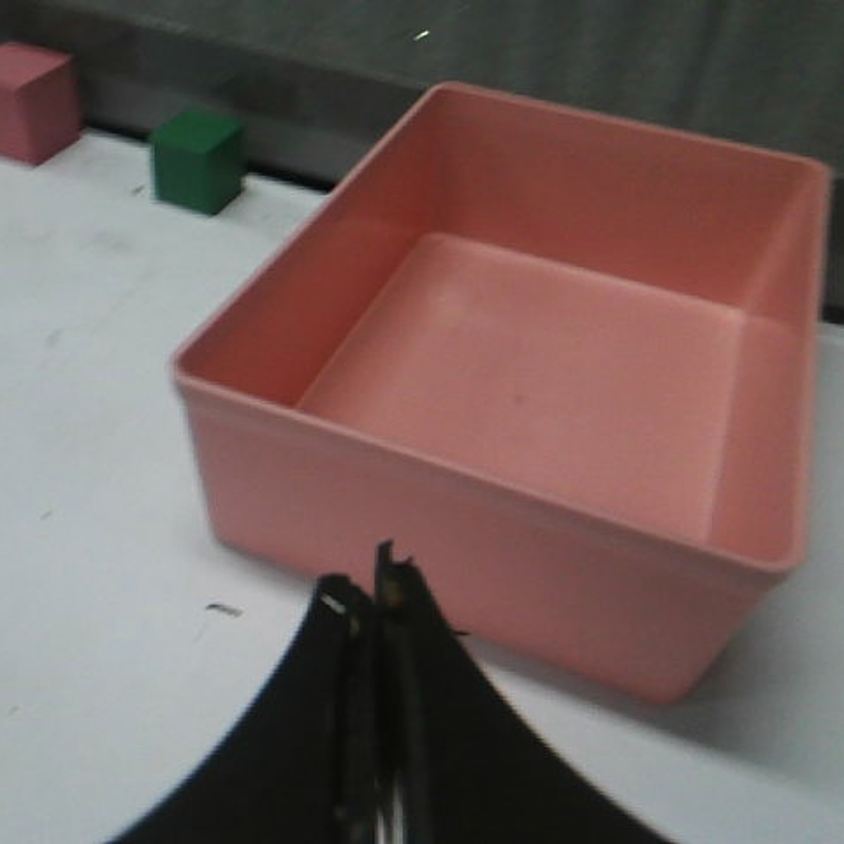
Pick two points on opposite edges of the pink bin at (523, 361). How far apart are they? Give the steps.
Real size ~ 23.7 cm
Edge pixels: (212, 318), (810, 446)
Size in pixels = sqrt((810 - 212)**2 + (446 - 318)**2) = 612 px
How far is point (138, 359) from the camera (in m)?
0.497
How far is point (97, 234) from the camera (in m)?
0.591
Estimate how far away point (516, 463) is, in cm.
44.2
